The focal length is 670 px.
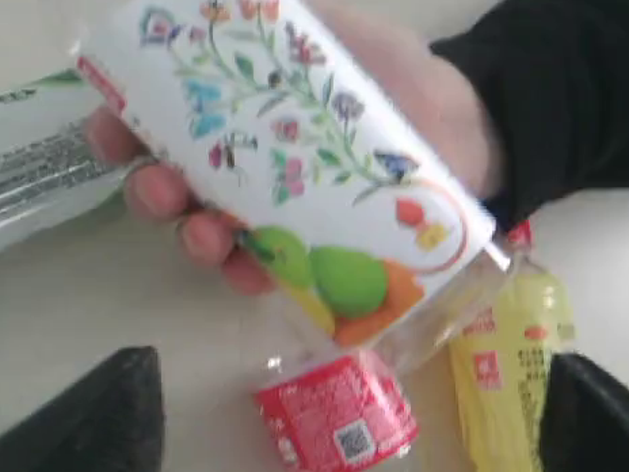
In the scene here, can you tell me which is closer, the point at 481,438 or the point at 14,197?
the point at 14,197

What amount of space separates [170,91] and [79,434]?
0.11 m

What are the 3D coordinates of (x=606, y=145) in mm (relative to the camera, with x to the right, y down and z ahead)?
(137, -42, 306)

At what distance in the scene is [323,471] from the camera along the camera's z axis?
26.2 centimetres

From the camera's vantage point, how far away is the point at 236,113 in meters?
0.18

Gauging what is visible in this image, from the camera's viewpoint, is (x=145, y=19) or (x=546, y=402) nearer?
(x=546, y=402)

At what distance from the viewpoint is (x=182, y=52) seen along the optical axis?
179 mm

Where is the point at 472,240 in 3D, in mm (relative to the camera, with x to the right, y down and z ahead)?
(41, 1, 171)

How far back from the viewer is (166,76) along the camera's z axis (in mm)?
181

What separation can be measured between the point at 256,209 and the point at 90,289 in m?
0.16

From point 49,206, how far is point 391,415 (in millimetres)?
157

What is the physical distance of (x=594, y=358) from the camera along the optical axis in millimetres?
403

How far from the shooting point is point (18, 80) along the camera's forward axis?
32.0cm

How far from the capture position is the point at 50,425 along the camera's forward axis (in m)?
0.09

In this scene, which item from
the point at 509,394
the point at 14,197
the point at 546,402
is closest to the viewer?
the point at 546,402

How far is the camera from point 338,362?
0.27m

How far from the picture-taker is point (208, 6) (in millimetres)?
176

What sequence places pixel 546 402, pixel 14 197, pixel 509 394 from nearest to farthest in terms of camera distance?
pixel 546 402 < pixel 14 197 < pixel 509 394

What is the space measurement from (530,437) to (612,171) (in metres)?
0.14

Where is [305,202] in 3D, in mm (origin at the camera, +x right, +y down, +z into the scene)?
(-2, -9, 178)

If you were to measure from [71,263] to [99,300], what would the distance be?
0.068 ft

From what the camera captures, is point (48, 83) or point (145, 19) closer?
point (145, 19)

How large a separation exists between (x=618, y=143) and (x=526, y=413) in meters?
0.14
